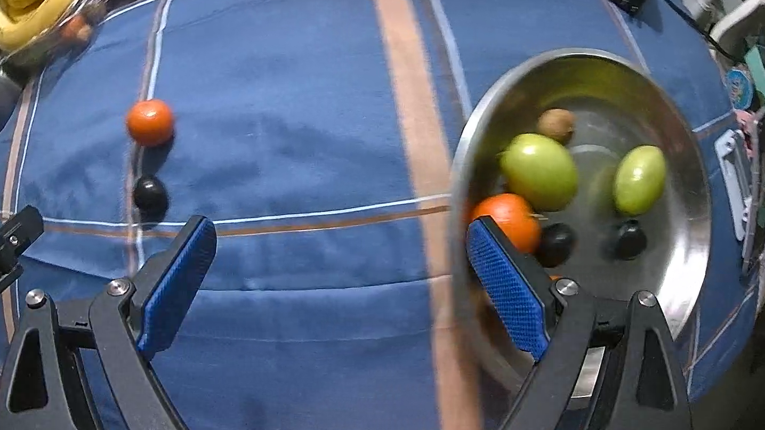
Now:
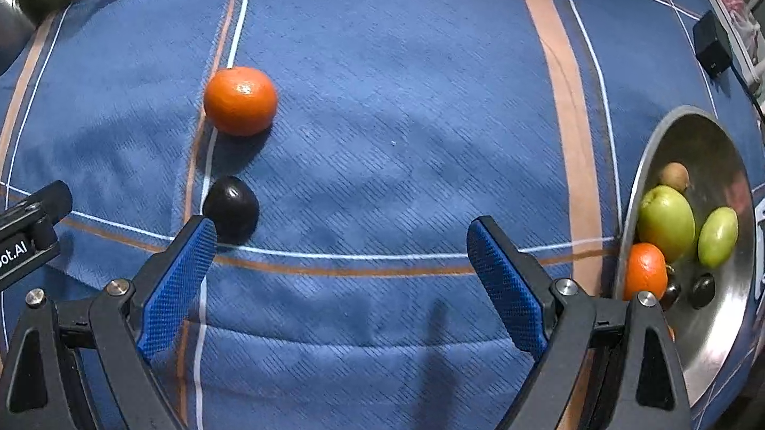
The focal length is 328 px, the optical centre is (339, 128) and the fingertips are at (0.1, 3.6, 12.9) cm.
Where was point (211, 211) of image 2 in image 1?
[136, 201]
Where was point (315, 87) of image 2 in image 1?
[201, 104]
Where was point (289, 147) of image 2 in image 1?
[184, 149]
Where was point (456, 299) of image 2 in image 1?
[306, 250]
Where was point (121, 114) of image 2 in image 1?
[85, 146]
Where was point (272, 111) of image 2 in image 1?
[170, 126]
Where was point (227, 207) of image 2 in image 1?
[147, 197]
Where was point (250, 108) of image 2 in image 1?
[153, 127]
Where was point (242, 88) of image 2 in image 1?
[146, 114]
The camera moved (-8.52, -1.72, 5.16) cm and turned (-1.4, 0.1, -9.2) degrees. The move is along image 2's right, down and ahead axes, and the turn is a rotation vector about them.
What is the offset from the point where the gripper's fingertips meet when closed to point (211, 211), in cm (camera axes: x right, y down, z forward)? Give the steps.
Match in image 1: (136, 201)
Lens distortion: too large to triangulate
Depth by eye ~ 13.8 cm
Right of the camera ~ -5.8 cm
Down from the camera ~ 3.8 cm
From the fingertips = (right, down, depth) - fingertips = (-5.8, 3.8, 13.8) - (0.1, 3.6, 12.9) = (-5.9, 0.2, 0.9) cm
Would closing now pinch that exact spot? no
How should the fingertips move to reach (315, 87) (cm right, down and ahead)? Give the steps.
Match in image 1: (201, 104)
Lens distortion: too large to triangulate
Depth by eye ~ 17.4 cm
Right of the camera = (x - centre x) * depth / focal length = (315 - 339) * 17.4 / 328 = -1.3 cm
Down from the camera = (y - centre y) * depth / focal length = (87 - 128) * 17.4 / 328 = -2.2 cm
From the fingertips = (right, down, depth) - fingertips = (-1.3, -2.2, 17.4) - (0.1, 3.6, 12.9) = (-1.4, -5.8, 4.5) cm
Would closing now pinch that exact spot? no
